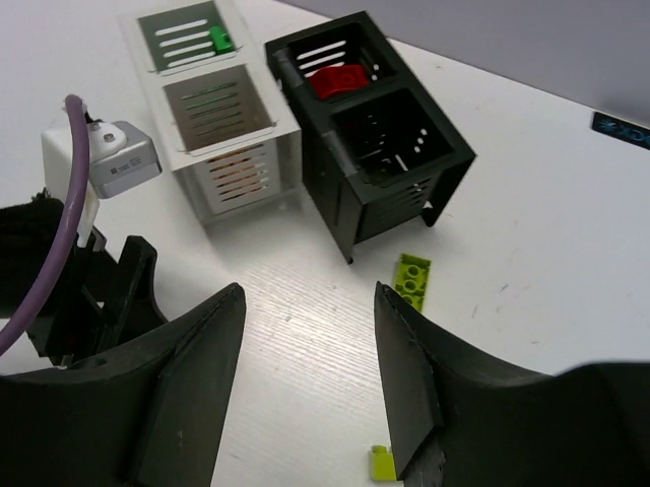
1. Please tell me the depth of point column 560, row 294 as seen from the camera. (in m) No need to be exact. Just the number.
0.41
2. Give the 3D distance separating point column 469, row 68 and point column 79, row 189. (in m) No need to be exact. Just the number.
0.51
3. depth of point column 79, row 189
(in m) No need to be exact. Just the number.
0.20
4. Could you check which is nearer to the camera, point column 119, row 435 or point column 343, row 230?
point column 119, row 435
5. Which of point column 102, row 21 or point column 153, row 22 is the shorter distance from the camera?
point column 153, row 22
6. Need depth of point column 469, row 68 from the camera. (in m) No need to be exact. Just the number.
0.53
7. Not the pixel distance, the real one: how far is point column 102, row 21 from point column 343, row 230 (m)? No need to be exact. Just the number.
0.48
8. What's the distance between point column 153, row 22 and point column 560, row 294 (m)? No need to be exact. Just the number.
0.49
